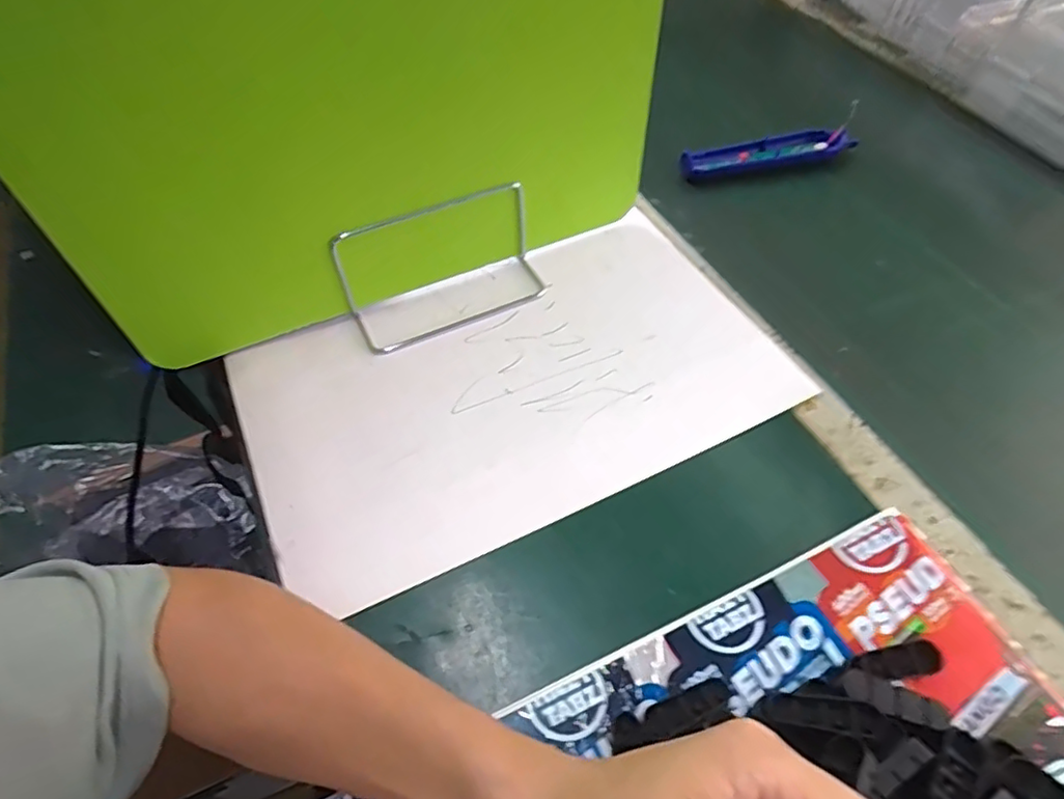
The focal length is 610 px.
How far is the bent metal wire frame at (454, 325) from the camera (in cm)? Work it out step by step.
Edge pixels: (344, 299), (526, 244)
Actual size ≈ 14.4 cm
Apparent size = √((526 − 344)² + (299 − 244)²) = 190 px
Distance from the camera = focal length × actual size ÷ apparent size = 610 × 14.4 ÷ 190 = 46.2 cm
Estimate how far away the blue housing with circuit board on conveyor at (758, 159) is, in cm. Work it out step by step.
Edge pixels: (681, 171), (857, 140)
Actual size ≈ 17.6 cm
Apparent size = √((857 − 681)² + (171 − 140)²) = 179 px
Distance from the camera = focal length × actual size ÷ apparent size = 610 × 17.6 ÷ 179 = 60.0 cm
